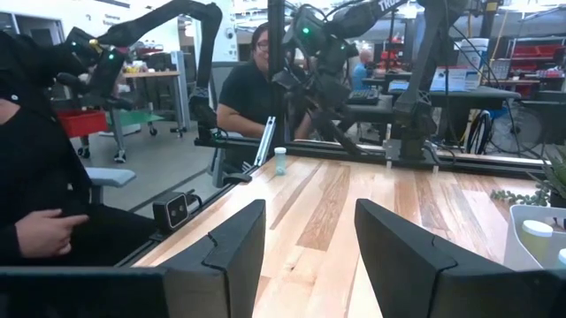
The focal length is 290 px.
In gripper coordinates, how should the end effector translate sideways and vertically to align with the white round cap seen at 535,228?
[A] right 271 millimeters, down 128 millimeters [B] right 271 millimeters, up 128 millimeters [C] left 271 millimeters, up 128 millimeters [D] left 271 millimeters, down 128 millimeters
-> A
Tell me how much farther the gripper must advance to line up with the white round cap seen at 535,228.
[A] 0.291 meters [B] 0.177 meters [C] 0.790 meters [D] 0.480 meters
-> B
